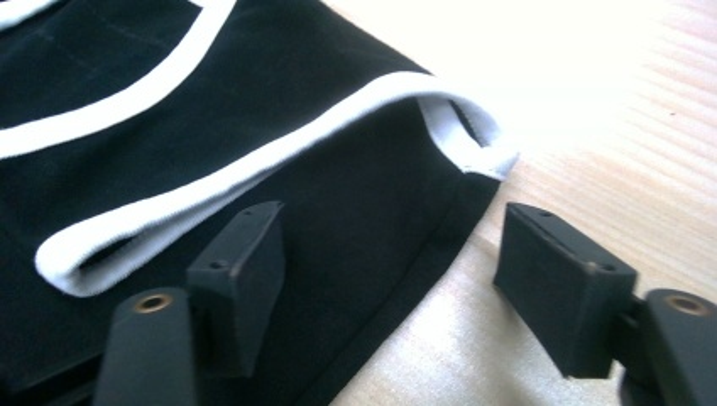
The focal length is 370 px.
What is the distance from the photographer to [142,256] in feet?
0.308

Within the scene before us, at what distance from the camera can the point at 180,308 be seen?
0.197 ft

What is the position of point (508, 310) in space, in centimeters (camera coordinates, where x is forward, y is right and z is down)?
(10.7, 4.4, 3.2)

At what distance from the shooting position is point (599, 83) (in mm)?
147

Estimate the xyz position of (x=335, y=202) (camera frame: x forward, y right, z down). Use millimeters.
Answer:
(101, -6, 0)

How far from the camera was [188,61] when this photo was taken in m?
0.143

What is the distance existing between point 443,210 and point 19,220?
0.116 m

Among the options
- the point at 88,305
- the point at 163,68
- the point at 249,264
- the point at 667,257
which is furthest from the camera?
the point at 163,68

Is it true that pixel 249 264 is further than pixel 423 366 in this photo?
No

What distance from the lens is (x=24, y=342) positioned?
0.086 meters

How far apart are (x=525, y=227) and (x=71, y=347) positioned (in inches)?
4.23

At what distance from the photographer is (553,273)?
0.233ft

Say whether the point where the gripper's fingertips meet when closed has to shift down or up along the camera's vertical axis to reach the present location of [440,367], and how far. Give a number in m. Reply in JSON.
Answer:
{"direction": "down", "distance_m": 0.039}

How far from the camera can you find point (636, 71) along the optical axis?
0.150 m

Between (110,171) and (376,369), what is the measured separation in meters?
0.096

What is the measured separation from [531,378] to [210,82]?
0.141m

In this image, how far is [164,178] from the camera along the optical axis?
106 mm

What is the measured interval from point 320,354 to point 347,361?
0.39 inches

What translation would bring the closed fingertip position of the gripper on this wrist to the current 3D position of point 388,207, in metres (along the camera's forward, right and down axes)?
(-0.013, -0.001, -0.005)

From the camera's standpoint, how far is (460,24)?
16.5 cm

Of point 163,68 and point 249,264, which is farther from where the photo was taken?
point 163,68

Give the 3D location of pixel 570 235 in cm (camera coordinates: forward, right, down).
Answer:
(7.3, 4.3, 0.7)

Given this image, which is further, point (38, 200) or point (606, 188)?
point (606, 188)

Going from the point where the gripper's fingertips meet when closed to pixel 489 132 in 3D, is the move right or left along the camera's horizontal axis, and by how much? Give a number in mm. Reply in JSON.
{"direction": "right", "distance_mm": 31}

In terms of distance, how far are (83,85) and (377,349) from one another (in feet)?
0.465

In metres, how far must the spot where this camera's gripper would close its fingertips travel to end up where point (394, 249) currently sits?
0.019

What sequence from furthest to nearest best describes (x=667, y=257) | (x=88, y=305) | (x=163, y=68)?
(x=163, y=68) > (x=667, y=257) > (x=88, y=305)
